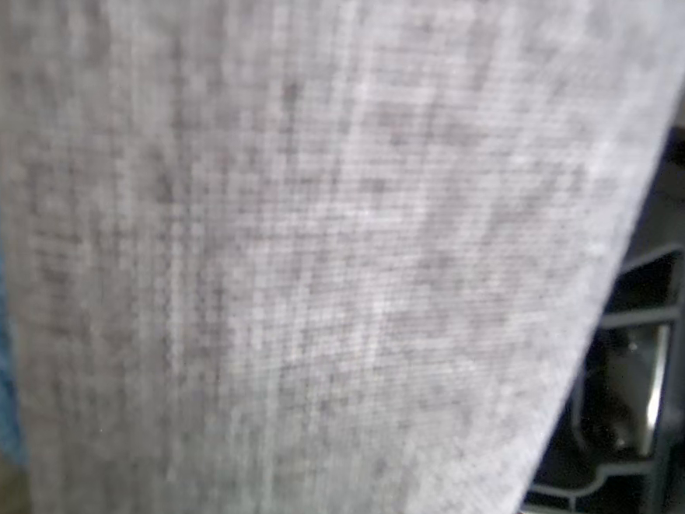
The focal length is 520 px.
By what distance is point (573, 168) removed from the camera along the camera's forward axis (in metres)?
0.056

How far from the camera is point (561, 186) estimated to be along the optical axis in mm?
56

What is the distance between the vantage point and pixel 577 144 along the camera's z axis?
5.5 centimetres

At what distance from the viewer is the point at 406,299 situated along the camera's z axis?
2.14 inches

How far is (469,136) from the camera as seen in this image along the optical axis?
5.2cm
